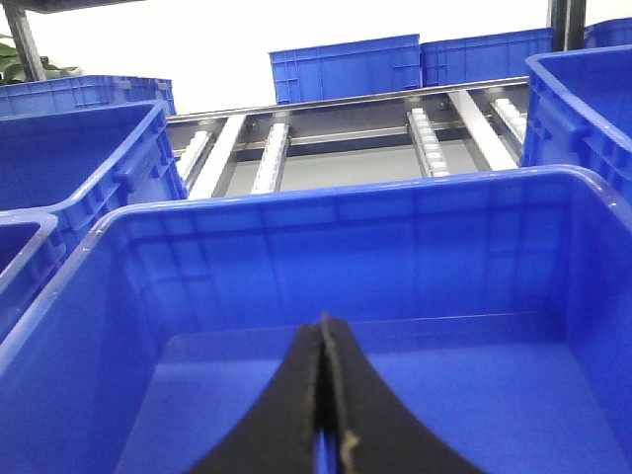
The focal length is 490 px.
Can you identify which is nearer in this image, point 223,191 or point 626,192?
point 626,192

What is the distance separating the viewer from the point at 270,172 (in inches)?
33.50

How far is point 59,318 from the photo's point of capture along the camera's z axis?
355mm

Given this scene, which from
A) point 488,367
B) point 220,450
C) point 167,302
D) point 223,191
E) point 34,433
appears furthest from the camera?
point 223,191

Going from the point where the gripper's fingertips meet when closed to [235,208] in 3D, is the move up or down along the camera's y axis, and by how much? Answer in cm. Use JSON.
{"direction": "up", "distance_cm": 4.7}

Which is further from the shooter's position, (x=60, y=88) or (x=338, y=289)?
(x=60, y=88)

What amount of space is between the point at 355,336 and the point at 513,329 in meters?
0.154

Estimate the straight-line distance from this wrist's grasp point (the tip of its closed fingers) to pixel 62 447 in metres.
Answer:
0.312

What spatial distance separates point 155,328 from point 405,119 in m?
0.770

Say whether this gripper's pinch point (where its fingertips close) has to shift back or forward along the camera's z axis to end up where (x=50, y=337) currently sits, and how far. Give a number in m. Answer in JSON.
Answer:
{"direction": "forward", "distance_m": 0.226}

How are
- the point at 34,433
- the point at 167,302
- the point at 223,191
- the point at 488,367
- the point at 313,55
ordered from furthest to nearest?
the point at 313,55, the point at 223,191, the point at 167,302, the point at 488,367, the point at 34,433

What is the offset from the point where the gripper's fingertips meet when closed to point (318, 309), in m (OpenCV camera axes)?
(0.003, 0.054, 0.384)

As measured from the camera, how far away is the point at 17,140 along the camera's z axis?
0.768m

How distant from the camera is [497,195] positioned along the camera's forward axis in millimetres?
424

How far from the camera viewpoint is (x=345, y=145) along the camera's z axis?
3.505ft

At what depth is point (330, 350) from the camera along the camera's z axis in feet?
0.316

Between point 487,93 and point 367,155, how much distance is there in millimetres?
291

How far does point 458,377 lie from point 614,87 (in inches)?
20.06

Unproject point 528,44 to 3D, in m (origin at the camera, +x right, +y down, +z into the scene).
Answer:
(0.733, -0.614, 1.667)

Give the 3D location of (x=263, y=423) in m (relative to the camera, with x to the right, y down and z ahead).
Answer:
(-0.007, 0.030, 0.074)

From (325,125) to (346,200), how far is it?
0.684 meters

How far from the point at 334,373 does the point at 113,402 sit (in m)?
0.385

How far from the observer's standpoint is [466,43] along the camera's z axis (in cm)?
167.6

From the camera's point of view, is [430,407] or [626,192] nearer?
[430,407]

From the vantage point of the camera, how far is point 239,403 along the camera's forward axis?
446 millimetres

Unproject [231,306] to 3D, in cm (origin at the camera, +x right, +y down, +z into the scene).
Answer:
(-8.4, 8.4, 50.2)

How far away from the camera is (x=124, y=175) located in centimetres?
57.0
